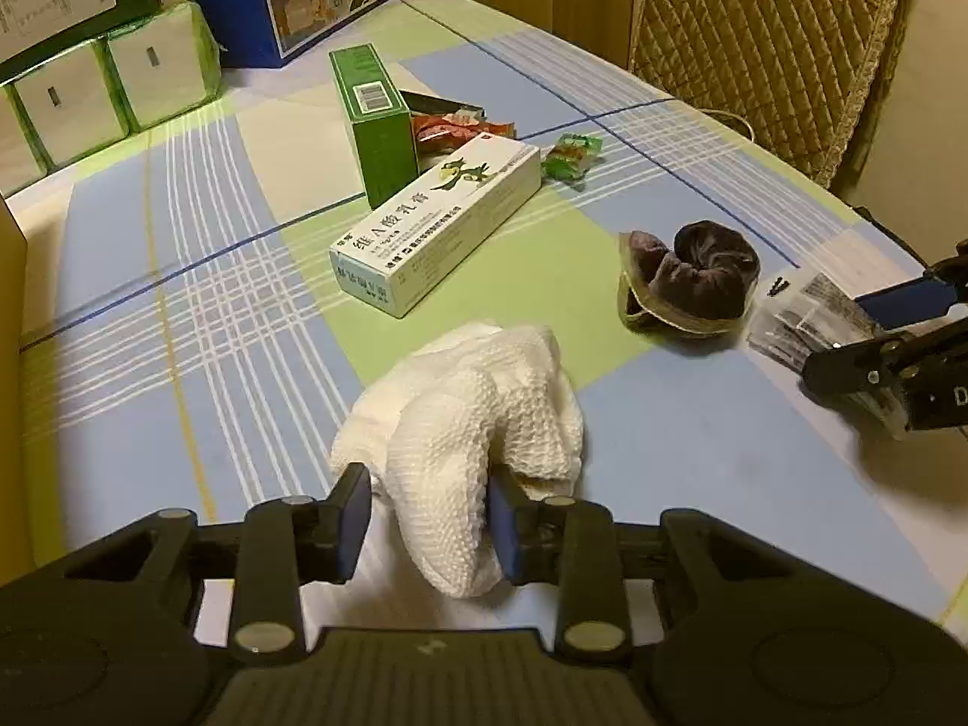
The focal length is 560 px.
From this photo, how wide is the cardboard box at <409, 242> (cm)?
Answer: 4.6 cm
what depth is the green box at <376, 109> at
Answer in cm.
Answer: 27.2 cm
